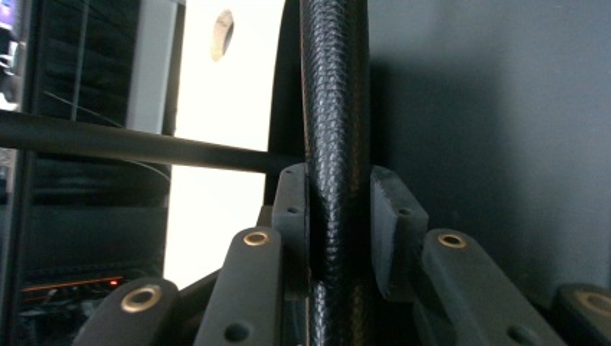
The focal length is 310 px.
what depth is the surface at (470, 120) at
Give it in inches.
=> 5.3 in.
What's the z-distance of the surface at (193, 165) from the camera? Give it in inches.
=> 5.4 in.
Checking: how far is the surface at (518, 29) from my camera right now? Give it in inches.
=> 4.8 in.
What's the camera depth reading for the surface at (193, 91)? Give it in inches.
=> 13.0 in.
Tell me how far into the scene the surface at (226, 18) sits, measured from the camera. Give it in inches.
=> 11.4 in.
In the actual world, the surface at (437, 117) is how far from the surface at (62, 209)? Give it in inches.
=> 62.1 in.
